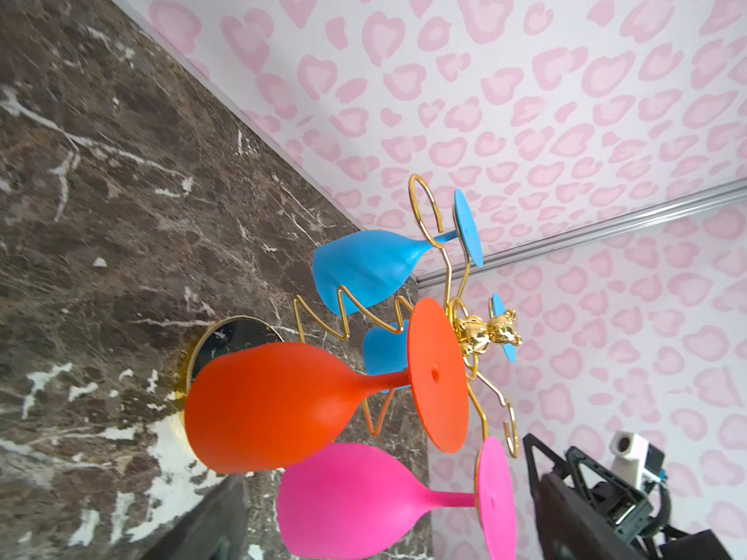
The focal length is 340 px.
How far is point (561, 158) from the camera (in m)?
0.675
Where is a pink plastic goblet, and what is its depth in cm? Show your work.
Pixel: (351, 502)
Endpoints: (277, 507), (514, 507)
Size in pixels = 514 - 277 = 237 px
Physical size: about 18.2 cm
Depth = focal length * physical size / size in pixels = 340 * 18.2 / 237 = 26.1 cm
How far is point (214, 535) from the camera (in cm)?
7.7
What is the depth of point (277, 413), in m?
0.201
